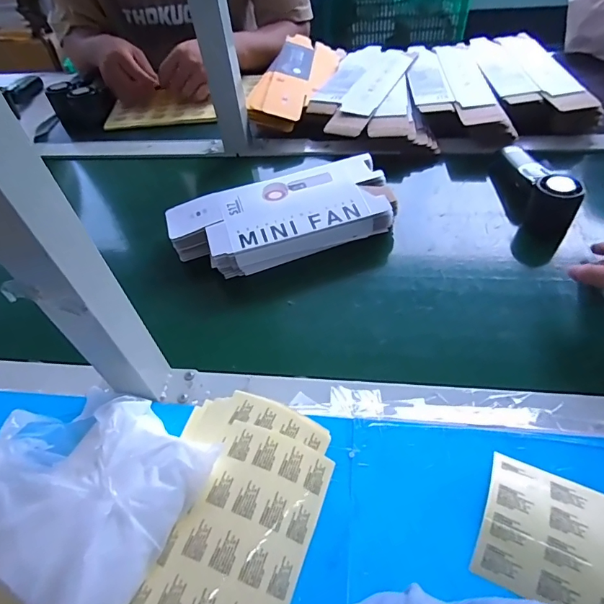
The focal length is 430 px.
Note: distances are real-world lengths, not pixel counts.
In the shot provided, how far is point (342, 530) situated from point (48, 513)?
0.220 meters

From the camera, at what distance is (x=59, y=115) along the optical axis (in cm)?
82.8

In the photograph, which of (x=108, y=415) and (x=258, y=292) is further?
(x=258, y=292)

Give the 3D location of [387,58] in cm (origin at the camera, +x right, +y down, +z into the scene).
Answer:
(15.4, -44.0, 77.0)

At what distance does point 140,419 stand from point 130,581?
11.7 centimetres

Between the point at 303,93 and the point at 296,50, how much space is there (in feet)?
0.448

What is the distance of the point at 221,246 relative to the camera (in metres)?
0.506

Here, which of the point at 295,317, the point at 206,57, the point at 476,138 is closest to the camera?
the point at 295,317

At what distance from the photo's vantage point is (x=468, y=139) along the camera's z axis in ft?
2.190

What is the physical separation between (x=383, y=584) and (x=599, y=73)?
0.985m

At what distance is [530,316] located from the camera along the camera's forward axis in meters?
0.461

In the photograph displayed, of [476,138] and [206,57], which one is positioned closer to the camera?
[206,57]

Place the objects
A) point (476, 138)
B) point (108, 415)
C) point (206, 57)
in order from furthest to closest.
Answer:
1. point (476, 138)
2. point (206, 57)
3. point (108, 415)

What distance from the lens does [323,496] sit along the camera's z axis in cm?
34.8

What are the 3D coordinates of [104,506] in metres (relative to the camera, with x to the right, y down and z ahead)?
(-0.140, 0.145, 0.302)

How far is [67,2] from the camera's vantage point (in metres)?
0.916

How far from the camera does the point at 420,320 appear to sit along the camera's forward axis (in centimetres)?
47.1

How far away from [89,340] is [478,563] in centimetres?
34.4

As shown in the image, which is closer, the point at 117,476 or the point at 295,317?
the point at 117,476

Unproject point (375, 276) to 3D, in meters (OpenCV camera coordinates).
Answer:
(0.089, -0.031, 0.515)

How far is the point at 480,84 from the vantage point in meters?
0.697

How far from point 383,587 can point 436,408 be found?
15.2 centimetres

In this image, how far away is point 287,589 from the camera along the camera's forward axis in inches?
12.18
